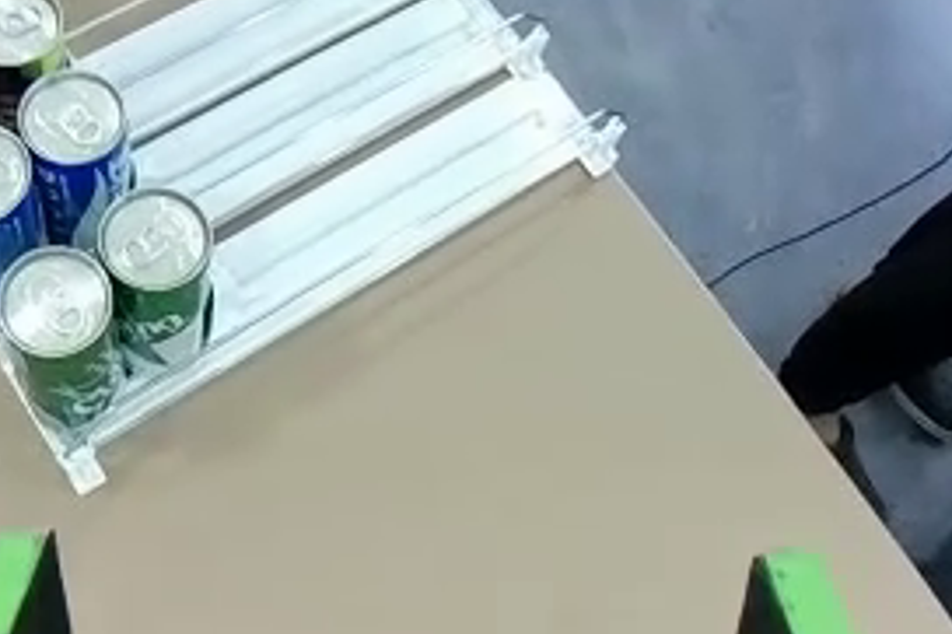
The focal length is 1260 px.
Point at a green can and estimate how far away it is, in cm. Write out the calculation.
Position in the image: (155, 243)
Endpoints: (110, 278), (208, 278)
Size in the image = 208 - 110 = 98 px
Physical size: about 4.4 cm
Depth = focal length * physical size / size in the image = 1260 * 4.4 / 98 = 56.6 cm
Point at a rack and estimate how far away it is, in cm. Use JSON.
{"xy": [341, 99], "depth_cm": 76.4}
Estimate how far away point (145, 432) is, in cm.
66.6
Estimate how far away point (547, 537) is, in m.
0.672
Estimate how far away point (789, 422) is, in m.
0.719
